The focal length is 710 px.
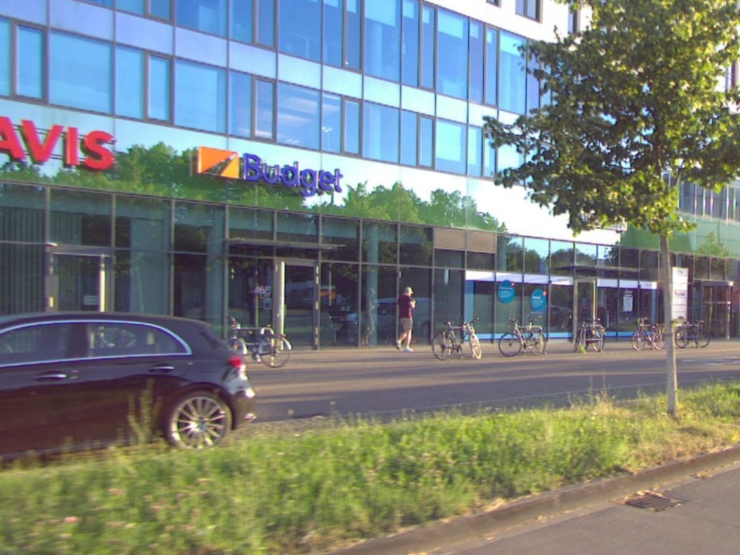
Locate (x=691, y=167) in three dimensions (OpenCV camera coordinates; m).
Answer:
(3.82, -1.28, 8.05)

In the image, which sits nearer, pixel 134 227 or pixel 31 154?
pixel 31 154

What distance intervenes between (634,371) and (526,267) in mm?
9252

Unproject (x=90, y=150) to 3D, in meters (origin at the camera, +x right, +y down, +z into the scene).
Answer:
(-6.38, -2.81, 17.93)

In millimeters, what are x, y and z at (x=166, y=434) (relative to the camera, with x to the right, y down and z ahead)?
(-1980, 1514, 7379)

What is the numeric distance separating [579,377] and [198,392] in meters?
9.67

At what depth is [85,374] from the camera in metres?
7.00

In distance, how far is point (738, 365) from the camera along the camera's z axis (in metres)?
18.0

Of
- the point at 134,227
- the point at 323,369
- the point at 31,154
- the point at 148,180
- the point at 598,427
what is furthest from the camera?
the point at 134,227

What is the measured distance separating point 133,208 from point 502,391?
22.2 metres

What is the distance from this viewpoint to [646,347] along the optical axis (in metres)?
23.6

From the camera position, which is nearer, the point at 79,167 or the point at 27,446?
the point at 27,446

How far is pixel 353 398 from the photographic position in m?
11.9

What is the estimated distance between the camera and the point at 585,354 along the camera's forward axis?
801 inches

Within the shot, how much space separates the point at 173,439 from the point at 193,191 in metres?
12.6

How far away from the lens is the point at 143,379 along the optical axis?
7.22 metres

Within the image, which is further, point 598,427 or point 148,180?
point 148,180

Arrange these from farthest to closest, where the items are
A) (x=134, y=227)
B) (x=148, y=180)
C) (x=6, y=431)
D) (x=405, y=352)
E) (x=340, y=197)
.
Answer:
1. (x=134, y=227)
2. (x=340, y=197)
3. (x=405, y=352)
4. (x=148, y=180)
5. (x=6, y=431)

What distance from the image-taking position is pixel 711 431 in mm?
7517

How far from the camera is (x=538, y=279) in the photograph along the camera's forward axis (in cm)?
2538

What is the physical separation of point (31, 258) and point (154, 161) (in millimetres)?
3527

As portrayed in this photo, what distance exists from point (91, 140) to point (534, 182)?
41.6 ft

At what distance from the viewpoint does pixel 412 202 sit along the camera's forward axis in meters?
22.5
